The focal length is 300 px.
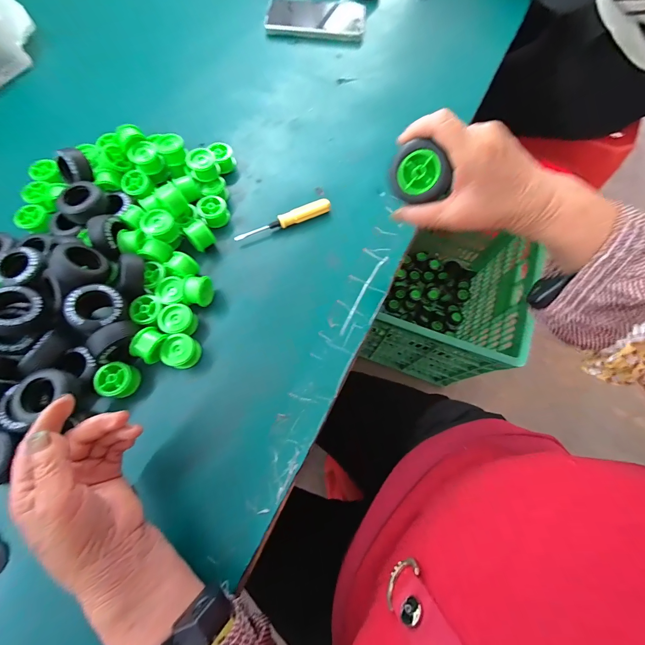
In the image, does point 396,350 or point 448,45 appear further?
point 396,350

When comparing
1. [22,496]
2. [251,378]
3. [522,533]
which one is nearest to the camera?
[522,533]

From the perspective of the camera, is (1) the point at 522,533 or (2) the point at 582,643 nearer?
(2) the point at 582,643

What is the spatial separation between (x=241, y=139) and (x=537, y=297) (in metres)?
0.427

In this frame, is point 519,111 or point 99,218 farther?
point 519,111

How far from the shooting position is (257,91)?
46.0cm

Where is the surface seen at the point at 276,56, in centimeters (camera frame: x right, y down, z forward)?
(-7.3, -42.4, 48.0)

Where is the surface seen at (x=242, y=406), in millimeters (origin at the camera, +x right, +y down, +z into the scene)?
(-85, 89, 320)

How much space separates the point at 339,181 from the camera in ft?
1.328

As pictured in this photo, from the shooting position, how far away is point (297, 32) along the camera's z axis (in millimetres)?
502

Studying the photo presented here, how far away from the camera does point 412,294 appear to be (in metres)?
1.030

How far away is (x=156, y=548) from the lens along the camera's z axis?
0.766 ft

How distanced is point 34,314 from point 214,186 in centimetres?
23.7

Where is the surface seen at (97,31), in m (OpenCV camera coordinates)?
(-0.411, -0.530, 0.549)

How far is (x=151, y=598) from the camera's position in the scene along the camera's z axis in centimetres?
21.0

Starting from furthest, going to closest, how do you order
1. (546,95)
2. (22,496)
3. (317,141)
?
(546,95)
(317,141)
(22,496)

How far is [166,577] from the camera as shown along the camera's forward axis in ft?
0.726

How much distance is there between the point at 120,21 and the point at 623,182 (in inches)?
70.37

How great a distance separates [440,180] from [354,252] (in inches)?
5.95

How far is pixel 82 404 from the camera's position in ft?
0.991

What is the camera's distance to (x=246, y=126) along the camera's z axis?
0.443 meters

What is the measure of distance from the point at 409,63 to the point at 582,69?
1.368 ft

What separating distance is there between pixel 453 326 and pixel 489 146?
34.90 inches
